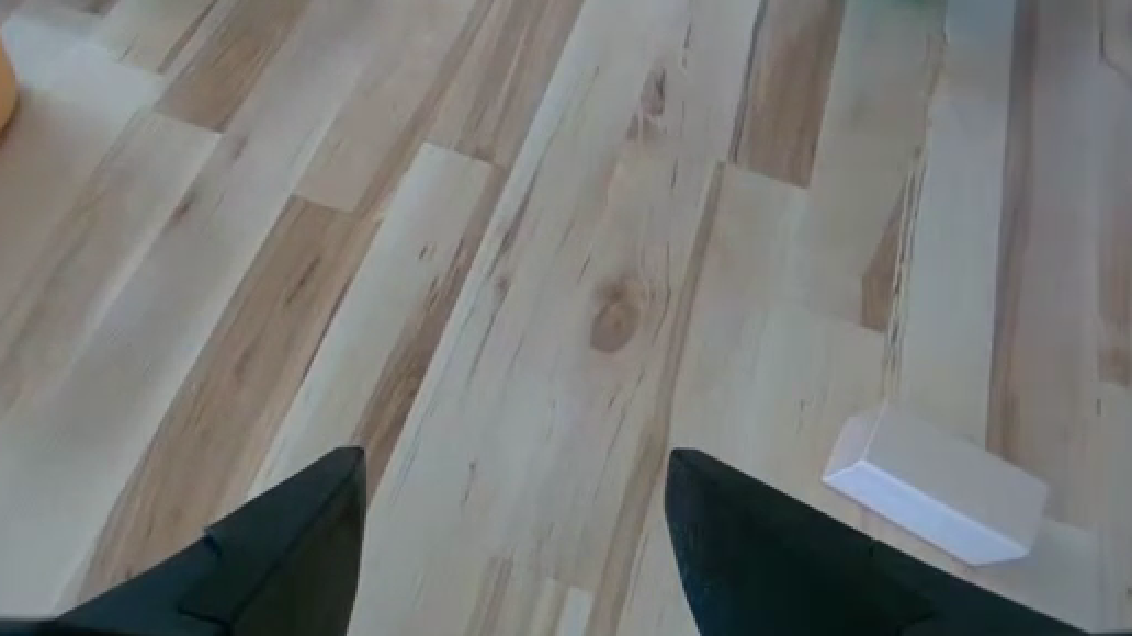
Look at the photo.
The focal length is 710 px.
Prompt: Is the block located at (x=924, y=477) too wide for the jaws at an opening of 2 centimetres?
A) Yes B) No
Response: A

Prompt: State which way the block located at (x=924, y=477) must move sideways for it to be horizontally centred in the photo.
A) right B) left
Response: B

